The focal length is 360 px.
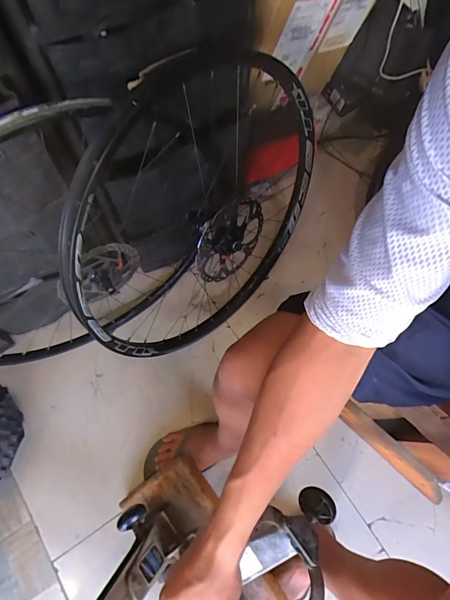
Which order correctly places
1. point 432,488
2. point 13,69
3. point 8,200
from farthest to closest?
1. point 432,488
2. point 8,200
3. point 13,69

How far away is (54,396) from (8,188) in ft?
1.776

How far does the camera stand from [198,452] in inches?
30.96

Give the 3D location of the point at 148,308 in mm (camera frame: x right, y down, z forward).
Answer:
(-201, 22, 950)

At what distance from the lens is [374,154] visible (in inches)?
43.84

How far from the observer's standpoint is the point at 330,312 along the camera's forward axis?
0.326m

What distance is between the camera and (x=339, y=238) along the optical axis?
41.73 inches

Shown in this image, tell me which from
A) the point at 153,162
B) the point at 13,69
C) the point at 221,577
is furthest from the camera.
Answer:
the point at 153,162

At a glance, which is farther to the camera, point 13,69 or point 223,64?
point 223,64

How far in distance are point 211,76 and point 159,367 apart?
61.3cm

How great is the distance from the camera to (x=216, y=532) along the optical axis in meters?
0.355

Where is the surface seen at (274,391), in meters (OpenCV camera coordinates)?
(0.048, 0.089, 0.354)

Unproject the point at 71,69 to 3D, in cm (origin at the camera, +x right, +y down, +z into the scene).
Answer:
(-19.5, -29.4, 46.2)

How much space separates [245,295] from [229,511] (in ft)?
2.080

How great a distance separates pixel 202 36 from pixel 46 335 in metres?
0.728

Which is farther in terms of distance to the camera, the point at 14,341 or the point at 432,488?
the point at 14,341

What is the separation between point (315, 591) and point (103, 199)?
670 mm

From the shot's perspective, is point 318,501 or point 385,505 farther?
point 385,505

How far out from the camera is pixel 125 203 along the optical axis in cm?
67.1

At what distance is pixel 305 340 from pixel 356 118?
3.362 feet

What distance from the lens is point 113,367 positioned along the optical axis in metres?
0.906

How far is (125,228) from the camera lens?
2.434 ft

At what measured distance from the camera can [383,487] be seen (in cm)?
82.8
